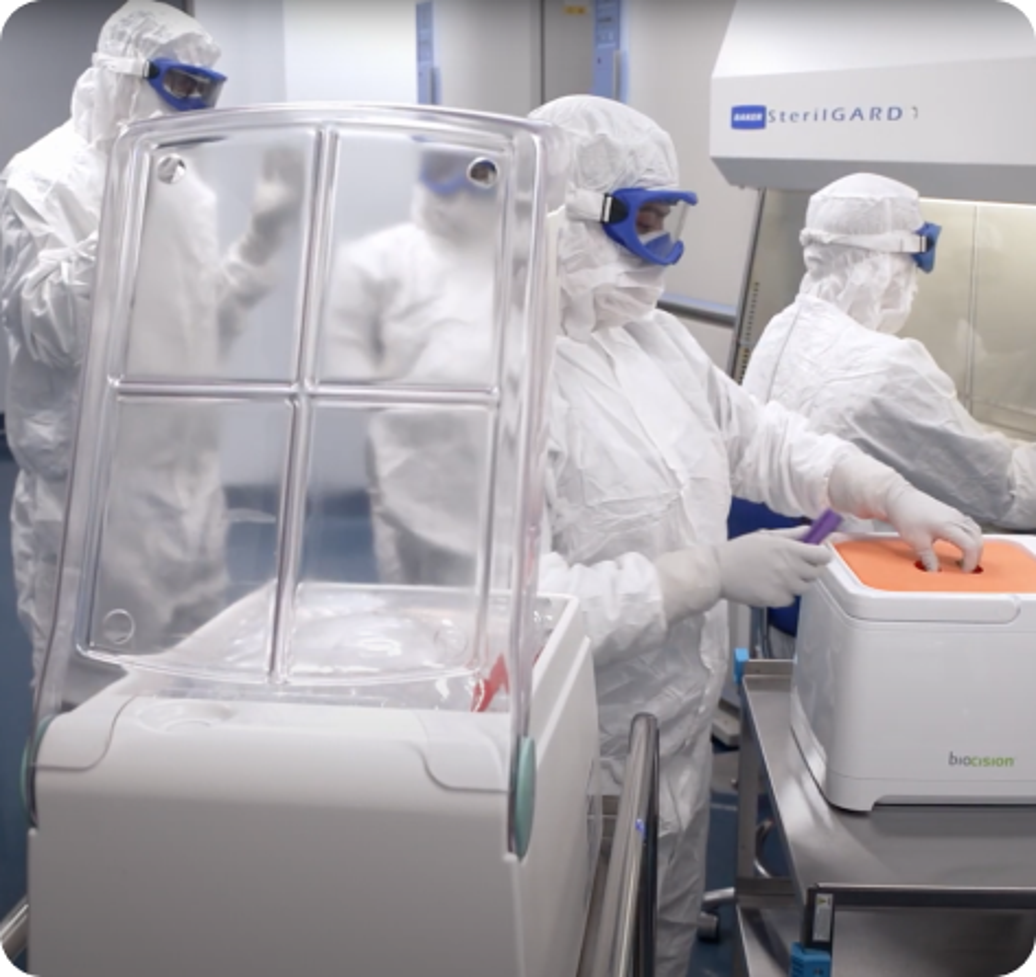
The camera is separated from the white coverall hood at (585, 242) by 2.3 metres.
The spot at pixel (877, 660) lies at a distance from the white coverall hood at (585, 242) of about 0.7 metres.
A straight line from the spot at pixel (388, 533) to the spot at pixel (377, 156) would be 0.4 metres long.
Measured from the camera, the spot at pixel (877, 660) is 1.9 metres away.
